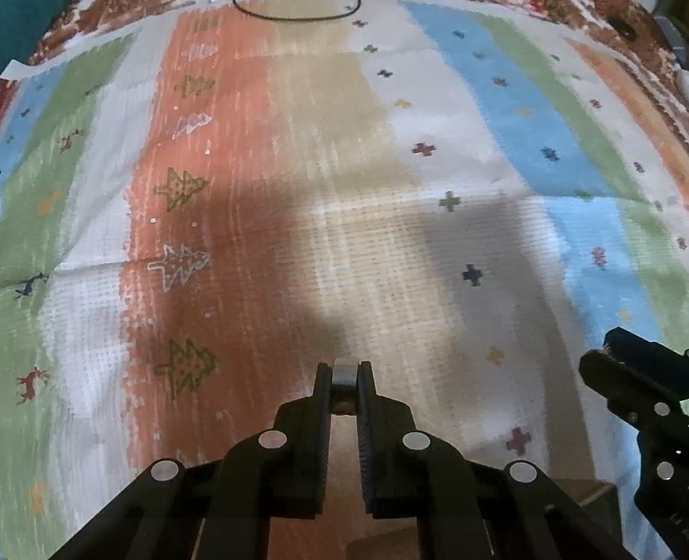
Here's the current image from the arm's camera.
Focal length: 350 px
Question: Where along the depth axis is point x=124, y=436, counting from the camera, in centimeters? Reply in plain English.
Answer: From the lens, point x=124, y=436 is about 16.0 centimeters away.

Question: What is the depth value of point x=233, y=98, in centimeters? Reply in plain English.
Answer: Along the camera's viewing axis, point x=233, y=98 is 27.6 centimeters out.

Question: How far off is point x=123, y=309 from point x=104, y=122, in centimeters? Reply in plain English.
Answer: The segment joining point x=104, y=122 and point x=123, y=309 has a length of 21.4 centimeters.

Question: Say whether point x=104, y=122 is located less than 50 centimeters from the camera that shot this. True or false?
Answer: true

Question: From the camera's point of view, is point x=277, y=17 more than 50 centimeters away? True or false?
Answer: false

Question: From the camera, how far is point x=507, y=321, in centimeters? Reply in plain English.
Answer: The distance between the lens and point x=507, y=321 is 21.5 centimeters.

